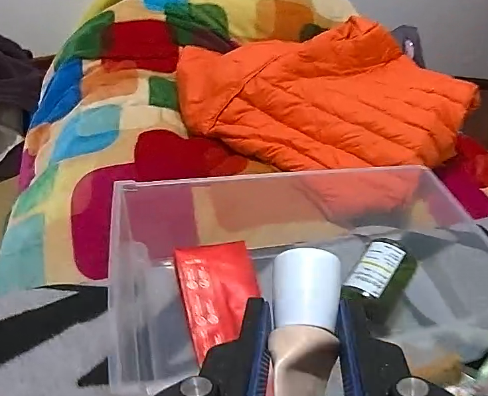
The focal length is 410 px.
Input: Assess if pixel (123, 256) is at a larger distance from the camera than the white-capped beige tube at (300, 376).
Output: yes
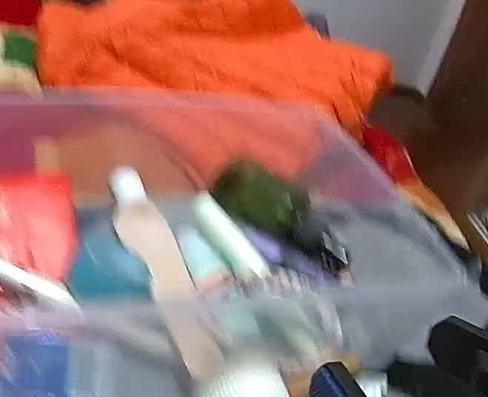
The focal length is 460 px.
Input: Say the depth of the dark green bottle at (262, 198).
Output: about 27.1 centimetres
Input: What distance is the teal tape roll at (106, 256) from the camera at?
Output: about 20.4 centimetres
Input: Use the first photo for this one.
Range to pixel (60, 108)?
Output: about 70.1 centimetres
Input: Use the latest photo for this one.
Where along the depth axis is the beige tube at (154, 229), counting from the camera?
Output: about 25.4 centimetres
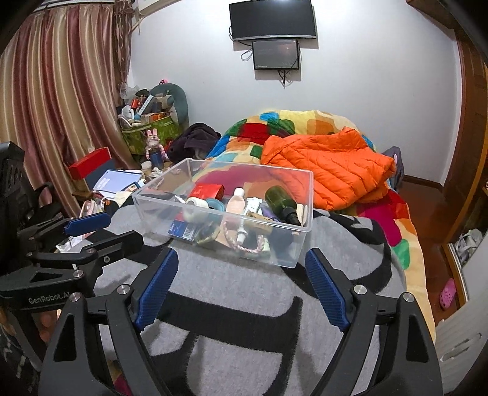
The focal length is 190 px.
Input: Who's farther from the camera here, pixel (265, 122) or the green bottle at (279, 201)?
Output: pixel (265, 122)
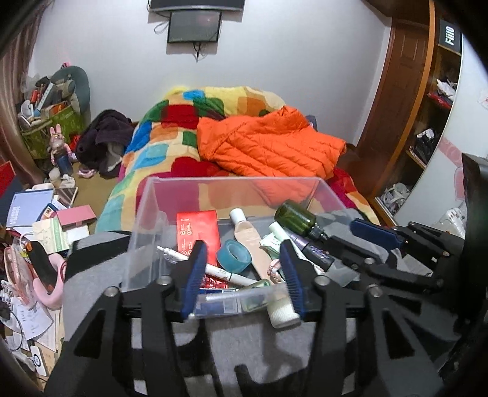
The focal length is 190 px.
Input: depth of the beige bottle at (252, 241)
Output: about 24.4 centimetres
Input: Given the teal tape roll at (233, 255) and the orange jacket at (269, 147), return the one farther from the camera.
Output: the orange jacket
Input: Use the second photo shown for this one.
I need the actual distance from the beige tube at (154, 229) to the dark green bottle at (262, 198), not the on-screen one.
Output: about 6.6 centimetres
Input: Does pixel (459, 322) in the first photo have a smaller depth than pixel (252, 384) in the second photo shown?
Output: no
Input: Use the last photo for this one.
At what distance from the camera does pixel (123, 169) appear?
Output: about 59.4 centimetres
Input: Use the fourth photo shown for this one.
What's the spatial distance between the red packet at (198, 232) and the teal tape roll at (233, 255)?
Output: about 5.3 centimetres
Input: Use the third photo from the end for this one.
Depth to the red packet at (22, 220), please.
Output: about 21.5 centimetres
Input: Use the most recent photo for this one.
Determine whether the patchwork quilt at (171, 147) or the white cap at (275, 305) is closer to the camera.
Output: the white cap
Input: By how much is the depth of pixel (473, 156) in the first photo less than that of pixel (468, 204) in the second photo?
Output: 78.6 centimetres
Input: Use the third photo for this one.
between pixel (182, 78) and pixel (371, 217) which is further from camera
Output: pixel (182, 78)
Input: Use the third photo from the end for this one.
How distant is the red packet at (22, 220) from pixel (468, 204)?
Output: about 157.9 centimetres
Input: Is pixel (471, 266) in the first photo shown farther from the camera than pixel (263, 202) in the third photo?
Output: no
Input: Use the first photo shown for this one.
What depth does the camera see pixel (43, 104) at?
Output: about 71.9 centimetres
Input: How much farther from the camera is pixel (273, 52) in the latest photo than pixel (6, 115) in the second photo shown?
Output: 105.5 centimetres
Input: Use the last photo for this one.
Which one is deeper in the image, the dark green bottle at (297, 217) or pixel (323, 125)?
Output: pixel (323, 125)
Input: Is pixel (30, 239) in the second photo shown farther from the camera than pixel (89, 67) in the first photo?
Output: no
